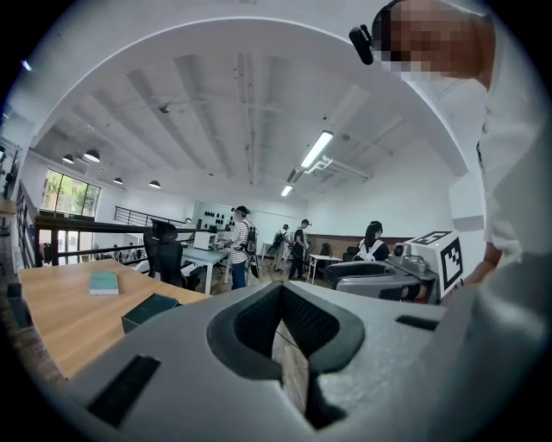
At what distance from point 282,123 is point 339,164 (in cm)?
150.1

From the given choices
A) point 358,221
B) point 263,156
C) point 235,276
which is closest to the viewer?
point 235,276

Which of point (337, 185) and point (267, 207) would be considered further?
point (267, 207)

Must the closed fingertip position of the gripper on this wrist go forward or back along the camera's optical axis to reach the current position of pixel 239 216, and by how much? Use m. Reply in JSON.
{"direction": "forward", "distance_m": 2.012}

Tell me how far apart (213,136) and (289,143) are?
2.214m

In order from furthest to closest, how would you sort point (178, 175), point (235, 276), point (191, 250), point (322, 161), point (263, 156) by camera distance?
1. point (178, 175)
2. point (263, 156)
3. point (322, 161)
4. point (235, 276)
5. point (191, 250)

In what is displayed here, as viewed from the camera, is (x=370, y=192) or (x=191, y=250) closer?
(x=191, y=250)

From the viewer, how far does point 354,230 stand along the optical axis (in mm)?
3099

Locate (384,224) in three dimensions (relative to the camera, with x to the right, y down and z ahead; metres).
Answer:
(2.176, 0.116, 2.217)

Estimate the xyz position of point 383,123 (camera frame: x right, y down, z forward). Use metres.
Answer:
(1.854, -1.667, 1.589)

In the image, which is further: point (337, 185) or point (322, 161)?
point (337, 185)

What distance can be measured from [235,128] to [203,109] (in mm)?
897

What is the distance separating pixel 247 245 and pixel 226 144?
3344mm

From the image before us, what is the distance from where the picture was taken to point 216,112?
233.6 cm

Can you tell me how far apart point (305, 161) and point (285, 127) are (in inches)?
35.27

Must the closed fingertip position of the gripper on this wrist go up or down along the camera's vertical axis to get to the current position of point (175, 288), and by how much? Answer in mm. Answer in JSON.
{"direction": "down", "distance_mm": 402}

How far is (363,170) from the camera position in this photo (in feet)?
9.684

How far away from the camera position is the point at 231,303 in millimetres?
68

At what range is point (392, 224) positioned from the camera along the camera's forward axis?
2.017 metres

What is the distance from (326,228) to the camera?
440.5cm

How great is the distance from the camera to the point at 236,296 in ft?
0.258

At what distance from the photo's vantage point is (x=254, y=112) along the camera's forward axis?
216.8 centimetres

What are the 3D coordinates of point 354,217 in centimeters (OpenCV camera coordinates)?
(203.8, -5.5, 316.8)

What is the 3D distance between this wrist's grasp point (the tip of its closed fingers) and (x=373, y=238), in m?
1.880

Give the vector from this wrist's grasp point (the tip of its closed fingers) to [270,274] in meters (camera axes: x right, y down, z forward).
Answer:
(-0.207, 1.572, 3.568)

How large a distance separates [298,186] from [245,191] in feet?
7.705

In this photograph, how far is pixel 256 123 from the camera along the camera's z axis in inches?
97.62
